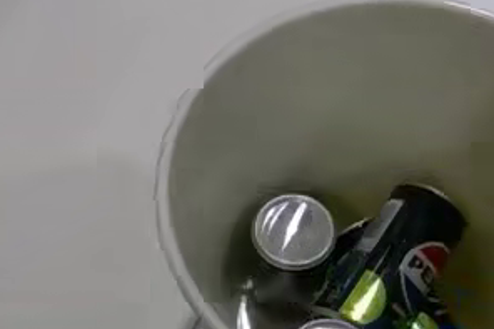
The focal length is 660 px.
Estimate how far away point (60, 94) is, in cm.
62.2
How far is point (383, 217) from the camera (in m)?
0.417
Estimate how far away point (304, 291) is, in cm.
43.6
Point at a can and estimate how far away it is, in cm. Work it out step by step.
Pixel: (394, 268)
Edge pixels: (356, 323), (444, 196)
Size in pixels = √((444 - 356)² + (323 - 196)²) = 155 px
Real size ≈ 9.8 cm
Distance = focal length · real size / size in pixels = 660 · 9.8 / 155 = 41.7 cm
